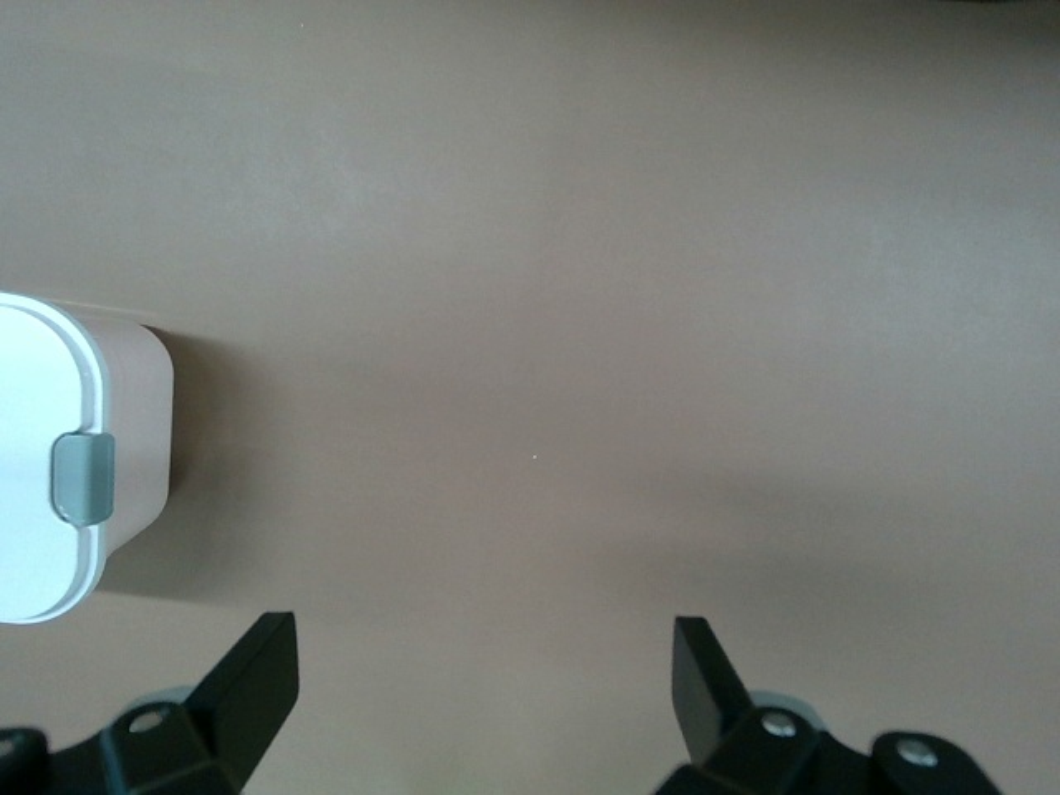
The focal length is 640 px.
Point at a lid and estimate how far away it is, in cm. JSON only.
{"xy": [57, 446], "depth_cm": 44.2}
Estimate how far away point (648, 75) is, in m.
0.542
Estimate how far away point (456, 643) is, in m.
0.624
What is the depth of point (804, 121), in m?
0.547
